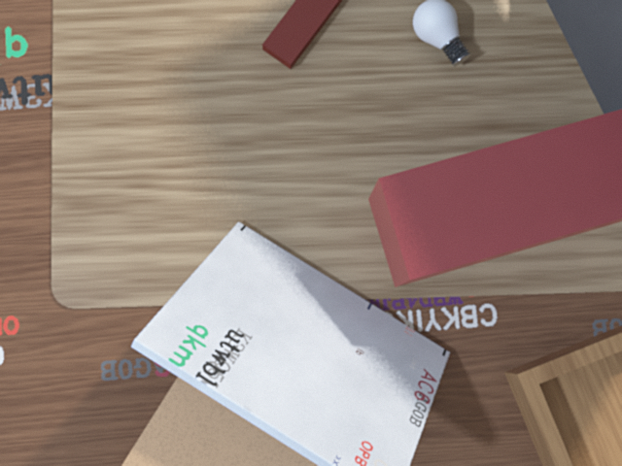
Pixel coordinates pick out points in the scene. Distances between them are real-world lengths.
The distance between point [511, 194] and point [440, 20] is 111 millimetres.
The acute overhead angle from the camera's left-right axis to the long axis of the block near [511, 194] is 16°.
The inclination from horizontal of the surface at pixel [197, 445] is 0°.
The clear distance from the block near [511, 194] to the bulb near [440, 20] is 56 millimetres.
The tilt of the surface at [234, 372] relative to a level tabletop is 47°.
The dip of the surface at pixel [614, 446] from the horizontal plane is 0°.
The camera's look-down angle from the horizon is 83°.
